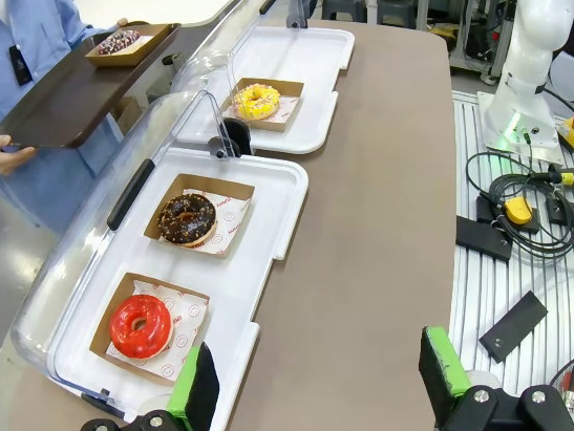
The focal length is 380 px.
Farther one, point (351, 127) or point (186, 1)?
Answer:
point (186, 1)
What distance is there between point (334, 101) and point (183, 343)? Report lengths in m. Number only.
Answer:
0.513
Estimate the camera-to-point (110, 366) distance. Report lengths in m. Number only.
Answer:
0.453
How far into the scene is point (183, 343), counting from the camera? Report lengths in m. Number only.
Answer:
0.470
